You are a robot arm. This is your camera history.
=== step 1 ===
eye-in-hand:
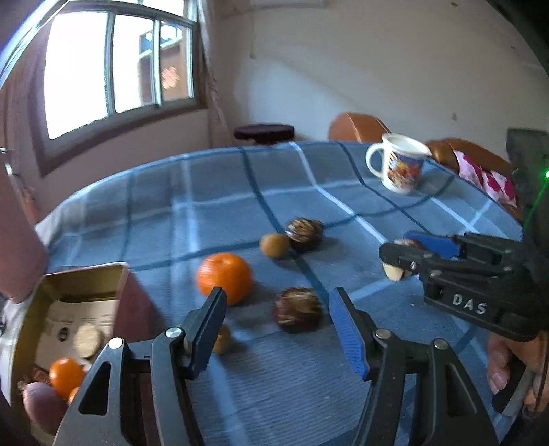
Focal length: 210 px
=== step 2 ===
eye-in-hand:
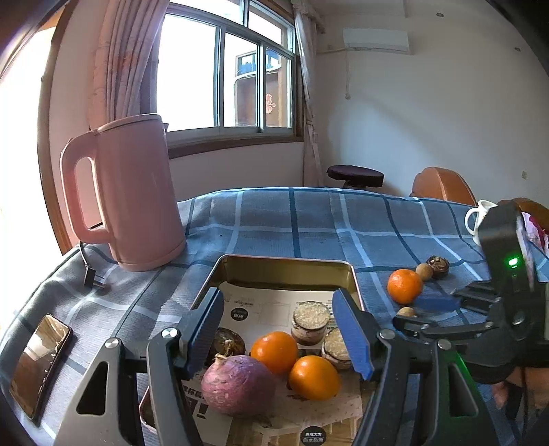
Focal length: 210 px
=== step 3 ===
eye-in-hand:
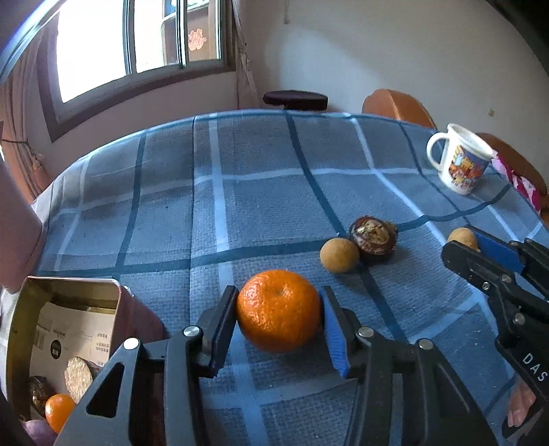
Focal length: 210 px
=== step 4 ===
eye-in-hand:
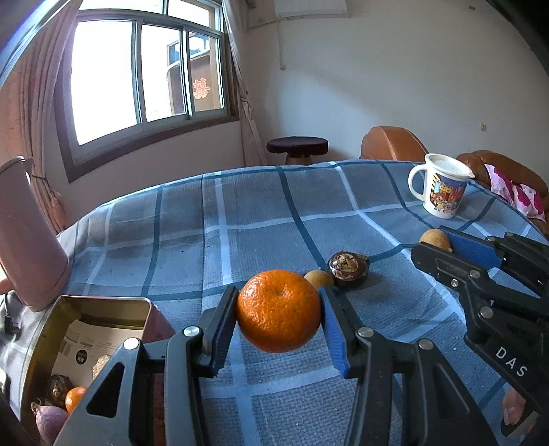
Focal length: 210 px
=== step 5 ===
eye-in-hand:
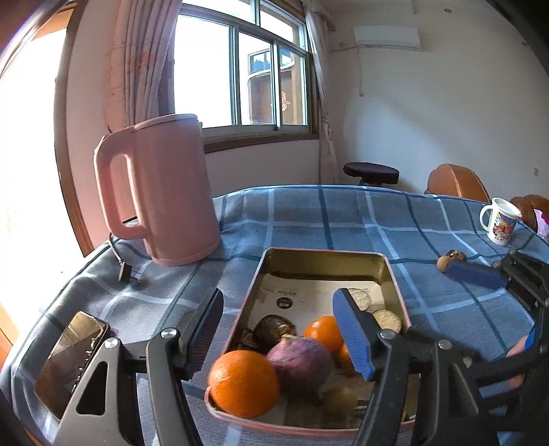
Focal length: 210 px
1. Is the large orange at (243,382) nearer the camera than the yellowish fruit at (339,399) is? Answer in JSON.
{"estimate": true}
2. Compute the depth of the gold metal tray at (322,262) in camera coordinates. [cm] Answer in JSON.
{"estimate_cm": 26.0}
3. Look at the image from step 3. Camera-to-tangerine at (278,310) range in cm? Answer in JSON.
{"estimate_cm": 9.5}
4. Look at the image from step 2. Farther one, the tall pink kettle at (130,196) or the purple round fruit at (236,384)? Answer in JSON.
{"estimate": "tall pink kettle"}
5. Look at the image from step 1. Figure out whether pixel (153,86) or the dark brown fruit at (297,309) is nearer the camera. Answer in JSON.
{"estimate": "dark brown fruit at (297,309)"}
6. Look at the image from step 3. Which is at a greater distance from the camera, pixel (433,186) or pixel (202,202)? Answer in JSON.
{"estimate": "pixel (433,186)"}
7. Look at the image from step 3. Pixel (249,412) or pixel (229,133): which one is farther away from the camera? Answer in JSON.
{"estimate": "pixel (229,133)"}
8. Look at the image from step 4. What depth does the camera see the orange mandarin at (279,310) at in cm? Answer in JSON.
{"estimate_cm": 9.5}
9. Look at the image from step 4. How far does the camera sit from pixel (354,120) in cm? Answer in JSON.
{"estimate_cm": 200.1}
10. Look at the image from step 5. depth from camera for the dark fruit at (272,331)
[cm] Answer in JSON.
{"estimate_cm": 17.5}
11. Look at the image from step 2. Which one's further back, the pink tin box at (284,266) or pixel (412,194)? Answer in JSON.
{"estimate": "pixel (412,194)"}
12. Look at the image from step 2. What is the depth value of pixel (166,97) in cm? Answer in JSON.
{"estimate_cm": 90.8}
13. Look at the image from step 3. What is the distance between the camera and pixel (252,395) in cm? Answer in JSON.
{"estimate_cm": 9.4}
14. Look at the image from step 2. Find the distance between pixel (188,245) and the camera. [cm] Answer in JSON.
{"estimate_cm": 34.8}
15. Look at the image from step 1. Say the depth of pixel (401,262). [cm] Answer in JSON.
{"estimate_cm": 13.3}
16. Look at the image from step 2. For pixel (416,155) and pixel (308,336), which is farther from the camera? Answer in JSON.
{"estimate": "pixel (416,155)"}
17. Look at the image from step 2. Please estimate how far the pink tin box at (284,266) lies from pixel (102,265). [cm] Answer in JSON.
{"estimate_cm": 31.1}
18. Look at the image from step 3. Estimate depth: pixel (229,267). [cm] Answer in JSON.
{"estimate_cm": 15.3}
